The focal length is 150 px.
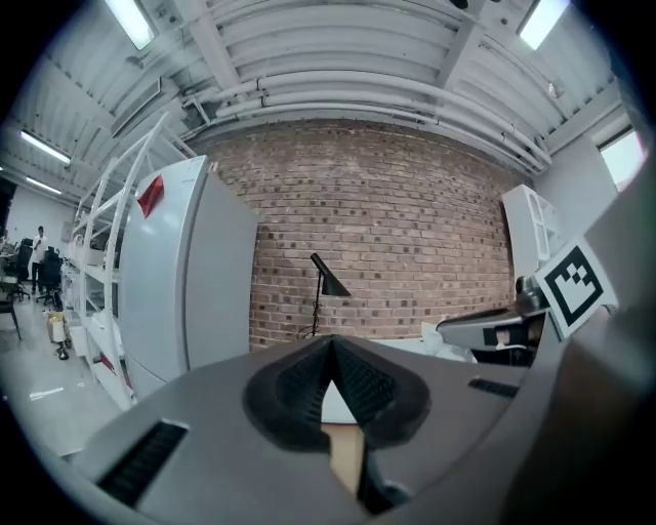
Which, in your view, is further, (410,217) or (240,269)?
(410,217)

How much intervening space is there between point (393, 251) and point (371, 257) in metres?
0.153

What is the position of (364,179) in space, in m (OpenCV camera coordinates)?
(0.251, -0.599, 1.031)

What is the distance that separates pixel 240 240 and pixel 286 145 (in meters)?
0.927

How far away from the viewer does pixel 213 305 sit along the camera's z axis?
562mm

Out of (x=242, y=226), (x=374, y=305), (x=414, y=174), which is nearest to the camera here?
(x=242, y=226)

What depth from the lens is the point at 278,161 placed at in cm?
106.3

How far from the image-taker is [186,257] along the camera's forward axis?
418 mm

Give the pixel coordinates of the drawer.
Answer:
(347,456)

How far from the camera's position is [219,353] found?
0.568 meters

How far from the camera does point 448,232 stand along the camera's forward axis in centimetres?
98.0

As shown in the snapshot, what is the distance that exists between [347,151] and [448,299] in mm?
1346

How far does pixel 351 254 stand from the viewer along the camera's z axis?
97.5 centimetres

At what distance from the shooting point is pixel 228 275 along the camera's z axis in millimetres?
663

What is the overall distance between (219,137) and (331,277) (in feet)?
5.903

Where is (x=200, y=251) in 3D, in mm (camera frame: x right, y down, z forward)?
(-486, -41, 484)

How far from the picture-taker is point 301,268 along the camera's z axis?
3.186 ft

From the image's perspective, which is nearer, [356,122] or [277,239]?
[277,239]
